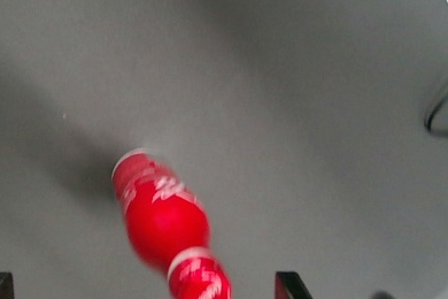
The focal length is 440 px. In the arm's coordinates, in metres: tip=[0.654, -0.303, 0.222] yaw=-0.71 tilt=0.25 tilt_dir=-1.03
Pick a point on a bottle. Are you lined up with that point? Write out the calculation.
Bottle: at (168, 229)
Where the gripper would land: (94, 141)
Error right in the picture ≈ 0.025 m
Error up in the picture ≈ -0.013 m
Picture right, in the arm's axes = (cos(yaw), sin(yaw)) = (cos(-0.71), sin(-0.71)) = (0.758, -0.652)
Picture up, in the arm's axes = (-sin(yaw), cos(yaw)) = (0.652, 0.758)
Move = error right × picture right + error up × picture up = 0.025 × (0.758, -0.652) + (-0.013) × (0.652, 0.758) = (0.010, -0.026) m
Target = tip + move = (0.654, -0.303) + (0.010, -0.026) = (0.664, -0.329) m
Length of the move = √(0.010² + (-0.026)²) = 0.028 m
Lined up (within 0.02 m)? 0.028 ≥ 0.02, so no
